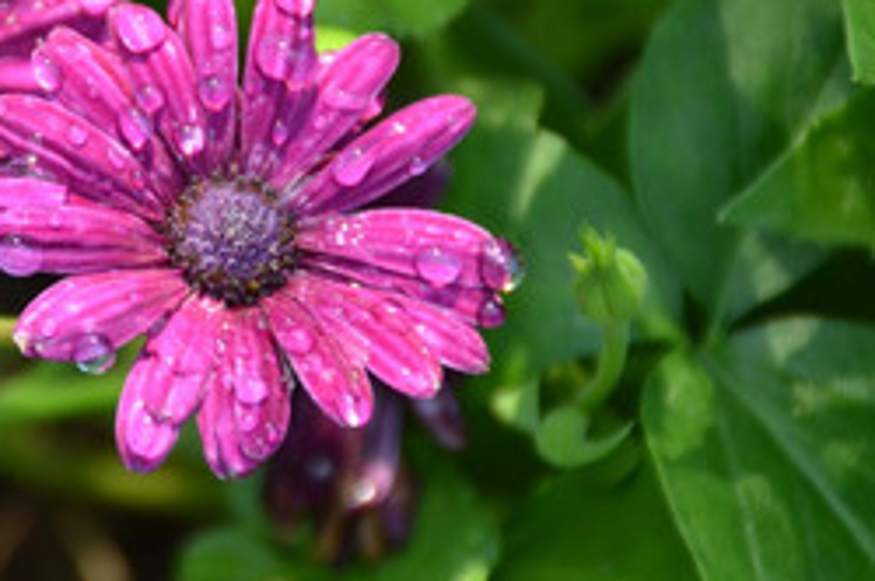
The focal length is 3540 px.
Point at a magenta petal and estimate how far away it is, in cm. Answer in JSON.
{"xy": [278, 71], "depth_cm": 31.1}
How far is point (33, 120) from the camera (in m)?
0.308
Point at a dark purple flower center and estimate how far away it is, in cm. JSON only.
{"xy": [232, 239], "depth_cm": 31.4}
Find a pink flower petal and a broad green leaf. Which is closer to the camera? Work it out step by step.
Pink flower petal: at (386, 155), depth: about 31.2 cm
Broad green leaf: at (754, 75), depth: about 34.9 cm
Compare the depths: 31.2 < 34.9
Closer: pink flower petal
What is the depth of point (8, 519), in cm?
45.3
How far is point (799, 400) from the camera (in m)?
0.346
